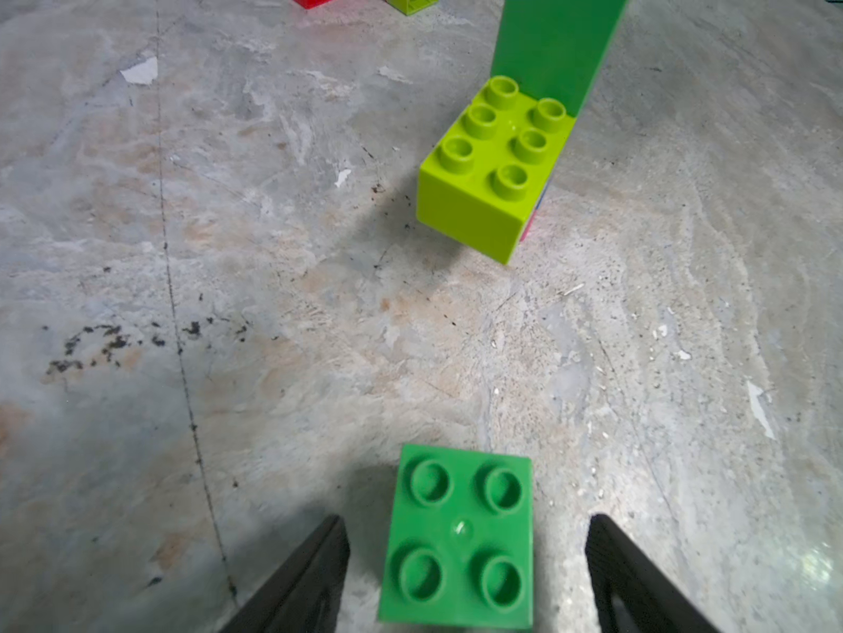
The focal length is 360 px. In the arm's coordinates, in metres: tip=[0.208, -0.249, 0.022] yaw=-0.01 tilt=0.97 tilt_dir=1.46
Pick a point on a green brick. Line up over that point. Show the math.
Green brick: pixel (458, 576)
Spot straight below the gripper: (467, 523)
Gap right in the picture ≈ -0.005 m
Gap up in the picture ≈ -0.009 m
Picture right, in the arm's axes = (cos(yaw), sin(yaw)) = (cos(-0.01), sin(-0.01)) = (1.000, -0.010)
Picture up, in the arm's axes = (-sin(yaw), cos(yaw)) = (0.010, 1.000)
Move = gap right × picture right + gap up × picture up = -0.005 × (1.000, -0.010) + (-0.009) × (0.010, 1.000) = (-0.005, -0.009) m
New position = tip + move = (0.208, -0.249) + (-0.005, -0.009) = (0.203, -0.258) m
Distance to move = √((-0.005)² + (-0.009)²) = 0.010 m
Lined up to begin with (within 0.02 m)? 0.010 < 0.02, so yes
